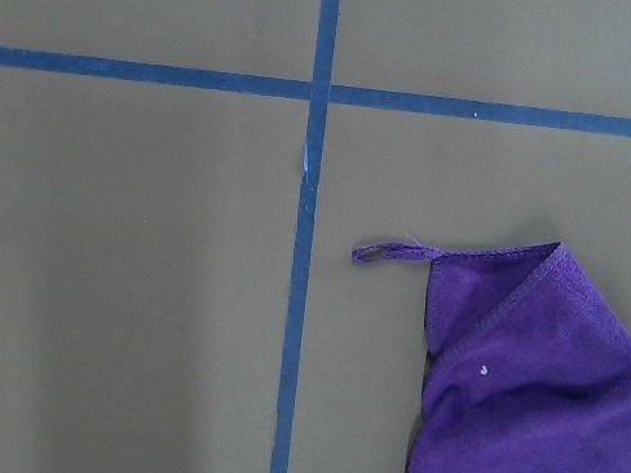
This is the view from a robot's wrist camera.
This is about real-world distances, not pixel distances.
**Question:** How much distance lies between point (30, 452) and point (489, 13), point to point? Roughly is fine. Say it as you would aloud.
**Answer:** Thirty-six centimetres.

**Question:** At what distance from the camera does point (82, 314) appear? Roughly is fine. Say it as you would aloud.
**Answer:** Thirty-three centimetres.

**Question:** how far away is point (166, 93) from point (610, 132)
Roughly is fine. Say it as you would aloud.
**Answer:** Twenty-five centimetres.

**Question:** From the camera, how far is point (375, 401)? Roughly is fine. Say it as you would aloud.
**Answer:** Thirty-five centimetres.

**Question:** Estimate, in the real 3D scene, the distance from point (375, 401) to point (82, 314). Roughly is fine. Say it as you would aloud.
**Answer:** Seventeen centimetres.

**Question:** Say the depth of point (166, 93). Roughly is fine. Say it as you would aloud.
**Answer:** Thirty-three centimetres.

